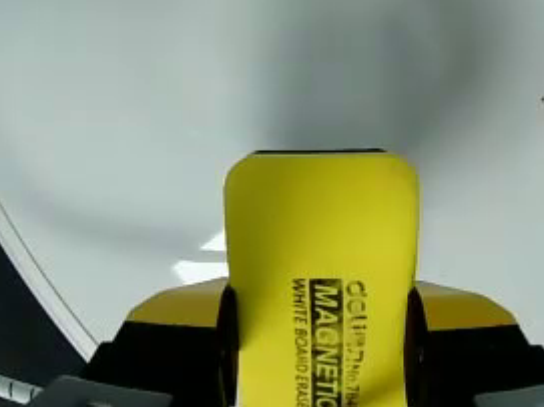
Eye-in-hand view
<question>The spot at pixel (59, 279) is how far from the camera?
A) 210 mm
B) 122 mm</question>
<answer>A) 210 mm</answer>
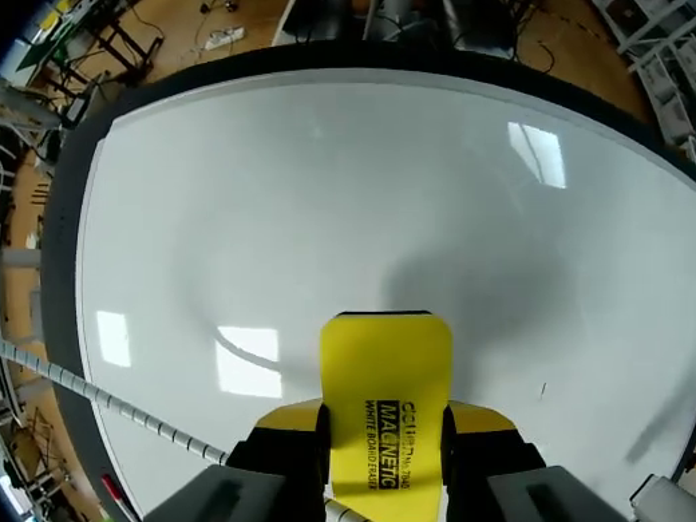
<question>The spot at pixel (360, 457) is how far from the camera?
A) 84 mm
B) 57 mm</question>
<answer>A) 84 mm</answer>
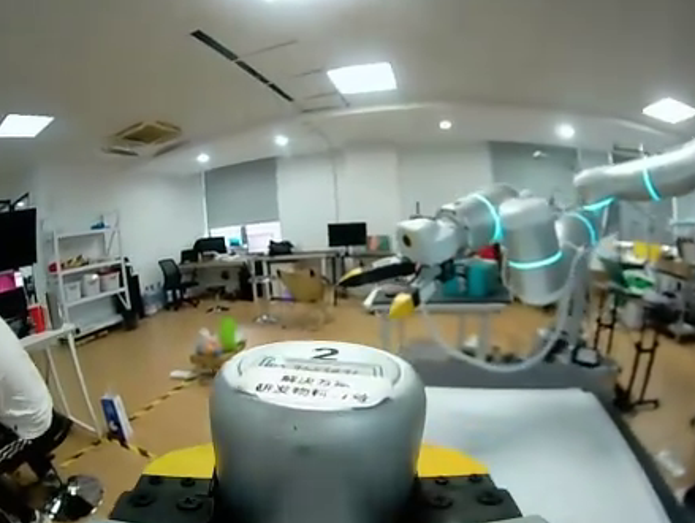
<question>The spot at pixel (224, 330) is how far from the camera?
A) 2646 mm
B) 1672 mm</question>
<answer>A) 2646 mm</answer>
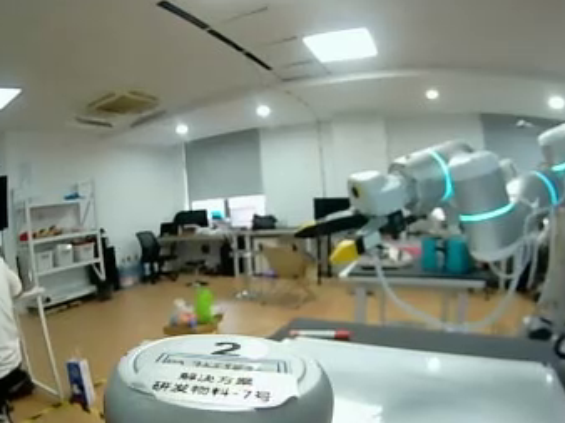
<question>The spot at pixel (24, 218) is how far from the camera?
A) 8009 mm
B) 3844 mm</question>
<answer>B) 3844 mm</answer>
